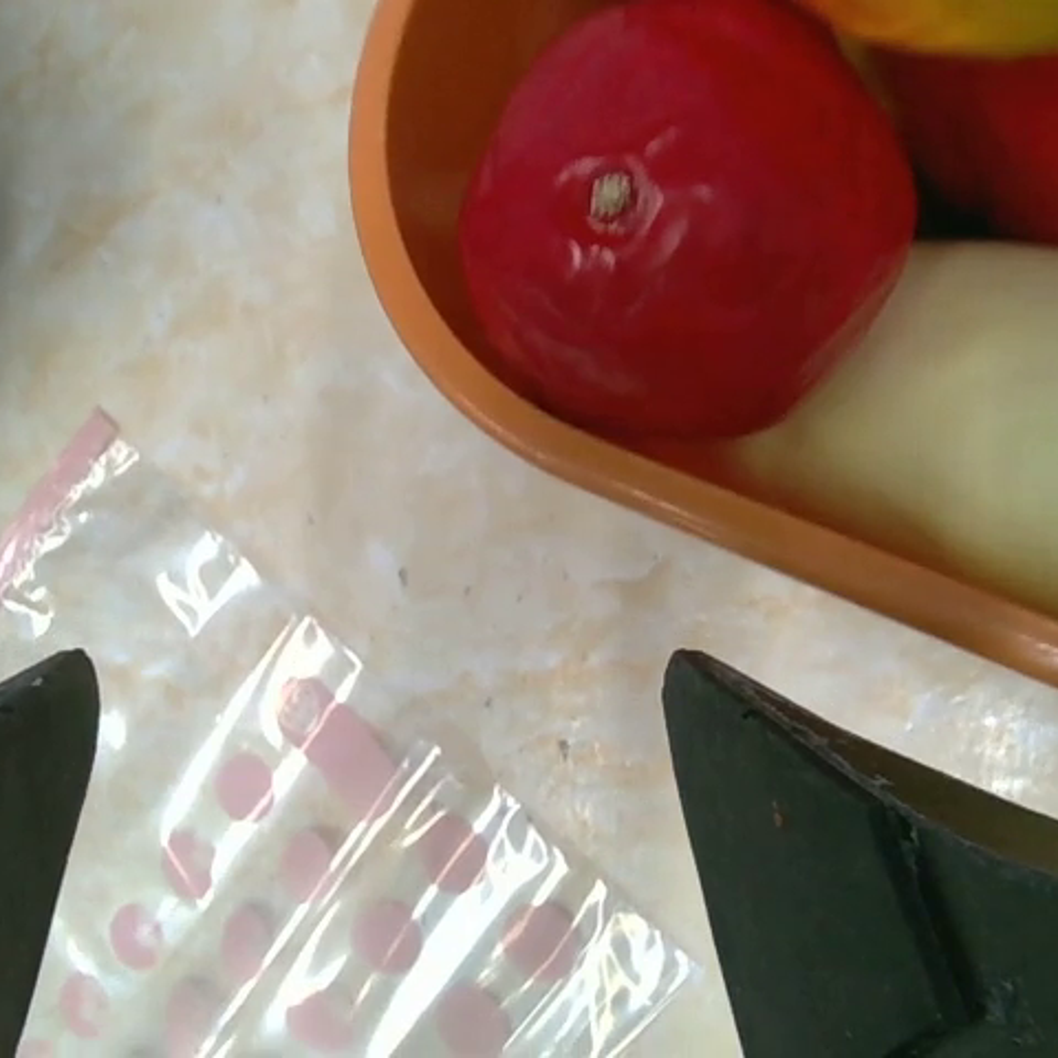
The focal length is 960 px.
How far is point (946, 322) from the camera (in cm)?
16.3
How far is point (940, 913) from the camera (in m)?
0.07
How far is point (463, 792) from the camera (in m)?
0.34
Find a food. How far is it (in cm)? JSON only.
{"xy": [695, 203], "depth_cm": 13.5}
